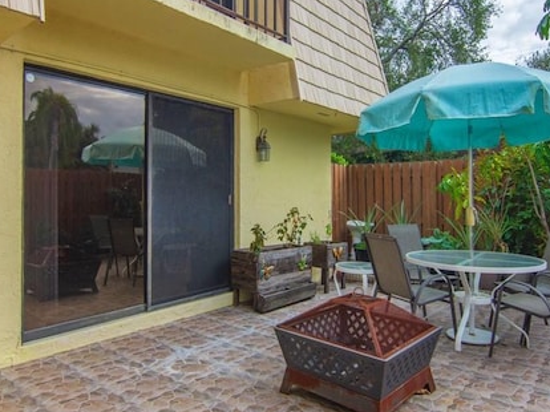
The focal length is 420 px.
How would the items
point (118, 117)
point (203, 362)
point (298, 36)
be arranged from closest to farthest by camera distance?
1. point (203, 362)
2. point (118, 117)
3. point (298, 36)

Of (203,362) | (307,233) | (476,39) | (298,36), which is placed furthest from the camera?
(476,39)

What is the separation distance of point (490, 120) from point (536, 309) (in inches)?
78.4

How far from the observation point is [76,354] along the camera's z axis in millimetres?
3594

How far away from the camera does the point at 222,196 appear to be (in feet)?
16.9

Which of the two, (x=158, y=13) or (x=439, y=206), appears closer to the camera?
(x=158, y=13)

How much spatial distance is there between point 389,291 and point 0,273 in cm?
315

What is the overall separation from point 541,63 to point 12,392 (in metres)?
21.8

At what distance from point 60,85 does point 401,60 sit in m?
11.3

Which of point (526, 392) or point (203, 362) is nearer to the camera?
point (526, 392)

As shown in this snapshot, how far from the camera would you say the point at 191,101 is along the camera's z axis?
4.72 metres

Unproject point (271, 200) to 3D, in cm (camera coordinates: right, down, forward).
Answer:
(-4, -9, 574)

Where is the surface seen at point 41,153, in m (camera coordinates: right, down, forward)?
(-1.93, -0.44, 3.51)

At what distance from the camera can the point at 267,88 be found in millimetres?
5144

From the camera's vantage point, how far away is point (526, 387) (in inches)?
116

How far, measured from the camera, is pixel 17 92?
3332mm

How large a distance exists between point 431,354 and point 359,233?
14.6 feet

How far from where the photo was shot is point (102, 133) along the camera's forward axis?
3.89 m

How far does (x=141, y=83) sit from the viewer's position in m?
4.17

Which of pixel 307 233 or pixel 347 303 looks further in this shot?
pixel 307 233

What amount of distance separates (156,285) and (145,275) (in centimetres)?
17

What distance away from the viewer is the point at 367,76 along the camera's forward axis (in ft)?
21.4

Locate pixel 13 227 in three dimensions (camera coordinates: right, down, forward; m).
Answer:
(-2.04, 0.16, 3.34)
